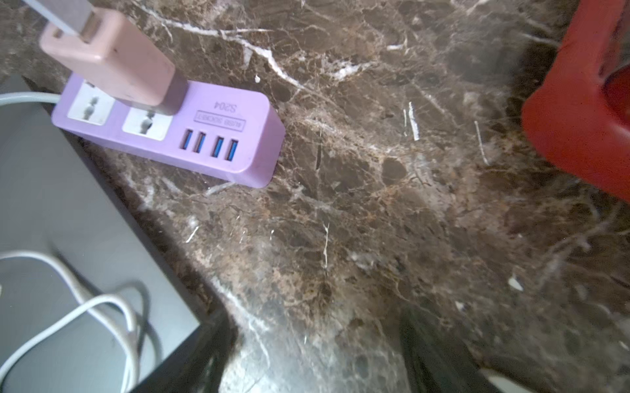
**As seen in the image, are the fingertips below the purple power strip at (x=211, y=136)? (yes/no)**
Yes.

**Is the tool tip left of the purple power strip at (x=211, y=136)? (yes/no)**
No.

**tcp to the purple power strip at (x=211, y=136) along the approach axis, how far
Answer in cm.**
6.9

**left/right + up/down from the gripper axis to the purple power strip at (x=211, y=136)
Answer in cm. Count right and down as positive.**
(-6.2, -5.8)

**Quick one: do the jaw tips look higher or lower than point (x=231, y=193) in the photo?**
Lower.

